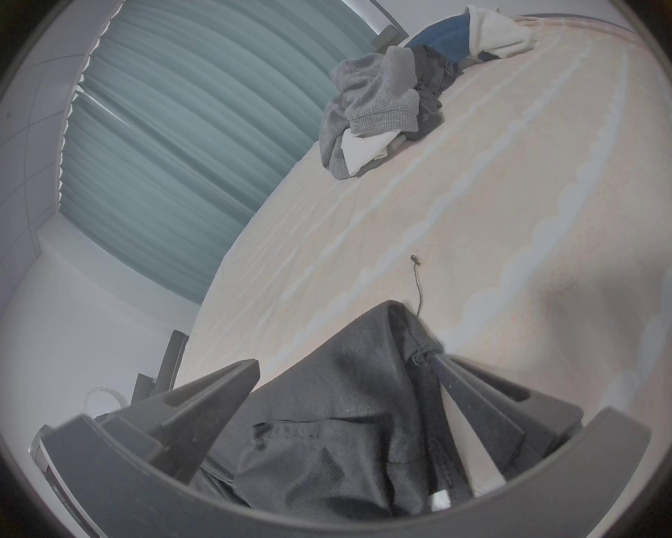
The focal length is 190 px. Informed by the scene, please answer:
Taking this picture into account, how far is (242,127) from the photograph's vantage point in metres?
1.094

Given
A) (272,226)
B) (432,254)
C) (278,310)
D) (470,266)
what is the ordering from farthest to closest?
(272,226) → (278,310) → (432,254) → (470,266)

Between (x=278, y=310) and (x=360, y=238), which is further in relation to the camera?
(x=278, y=310)

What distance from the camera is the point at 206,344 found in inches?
19.03

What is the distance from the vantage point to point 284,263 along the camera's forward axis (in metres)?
0.301

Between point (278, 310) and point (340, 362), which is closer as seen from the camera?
point (340, 362)

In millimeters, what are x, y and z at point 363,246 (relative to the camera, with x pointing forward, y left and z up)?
(175, -26, 21)

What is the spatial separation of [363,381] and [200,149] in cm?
177.7

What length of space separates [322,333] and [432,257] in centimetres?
10.6

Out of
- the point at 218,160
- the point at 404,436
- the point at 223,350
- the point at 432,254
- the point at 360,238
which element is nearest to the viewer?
the point at 404,436

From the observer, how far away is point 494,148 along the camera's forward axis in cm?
11.0

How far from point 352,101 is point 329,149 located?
0.365 feet

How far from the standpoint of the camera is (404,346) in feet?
0.309

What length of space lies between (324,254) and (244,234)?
1060mm

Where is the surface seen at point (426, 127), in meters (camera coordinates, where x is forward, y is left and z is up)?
(0.184, -0.110, 0.173)

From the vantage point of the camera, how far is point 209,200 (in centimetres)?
140.5

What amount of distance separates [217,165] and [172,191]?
20.40 inches

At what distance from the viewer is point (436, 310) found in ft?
0.323

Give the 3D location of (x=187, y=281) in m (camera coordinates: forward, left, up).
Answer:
(1.939, 1.799, -0.152)

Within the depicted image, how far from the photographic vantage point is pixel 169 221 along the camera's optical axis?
1438mm

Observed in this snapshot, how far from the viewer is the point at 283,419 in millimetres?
116

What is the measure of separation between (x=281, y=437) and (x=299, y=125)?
1576 millimetres

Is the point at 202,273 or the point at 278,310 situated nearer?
the point at 278,310
